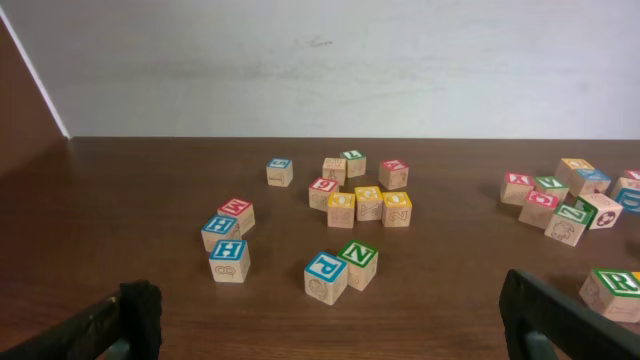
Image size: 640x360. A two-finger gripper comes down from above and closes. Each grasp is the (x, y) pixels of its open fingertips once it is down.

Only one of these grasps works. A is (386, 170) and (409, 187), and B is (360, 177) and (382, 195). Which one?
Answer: A

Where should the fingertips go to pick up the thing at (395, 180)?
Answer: [[374, 188], [410, 172]]

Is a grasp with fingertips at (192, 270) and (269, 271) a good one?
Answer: Yes

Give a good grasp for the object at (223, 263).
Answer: [[206, 266], [257, 268]]

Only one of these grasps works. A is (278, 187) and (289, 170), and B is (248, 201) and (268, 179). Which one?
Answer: A

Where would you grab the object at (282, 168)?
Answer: [[264, 176], [297, 180]]

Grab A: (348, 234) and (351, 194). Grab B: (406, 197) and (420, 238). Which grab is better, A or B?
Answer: A

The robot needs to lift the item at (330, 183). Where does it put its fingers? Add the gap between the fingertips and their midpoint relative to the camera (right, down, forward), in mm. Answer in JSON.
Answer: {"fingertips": [[315, 217], [363, 228]], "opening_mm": 60, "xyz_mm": [22, 50, 386]}

